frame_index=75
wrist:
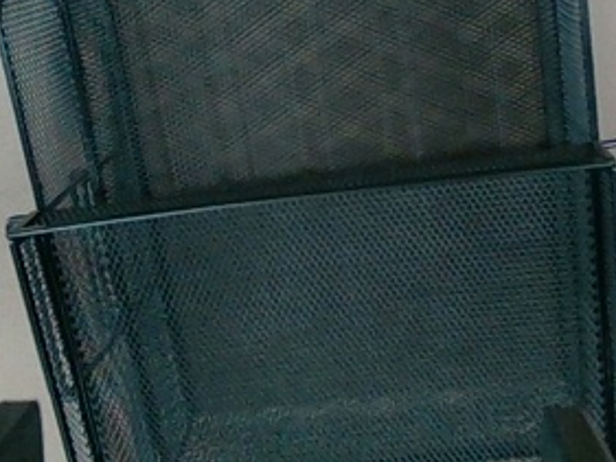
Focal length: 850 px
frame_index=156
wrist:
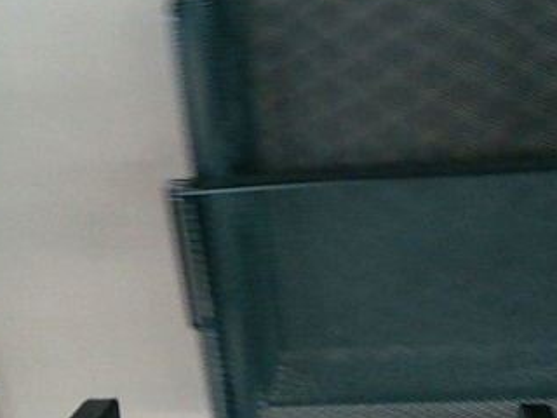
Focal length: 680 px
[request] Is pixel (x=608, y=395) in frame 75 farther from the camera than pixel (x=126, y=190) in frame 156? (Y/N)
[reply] N
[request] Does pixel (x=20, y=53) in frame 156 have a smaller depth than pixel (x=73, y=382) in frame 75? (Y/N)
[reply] N
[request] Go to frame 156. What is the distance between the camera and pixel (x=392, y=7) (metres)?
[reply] approximately 0.439 m
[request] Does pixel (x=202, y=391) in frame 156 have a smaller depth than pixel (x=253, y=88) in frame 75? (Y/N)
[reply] N
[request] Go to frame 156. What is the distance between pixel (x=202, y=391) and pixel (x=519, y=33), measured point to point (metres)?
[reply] approximately 0.373 m
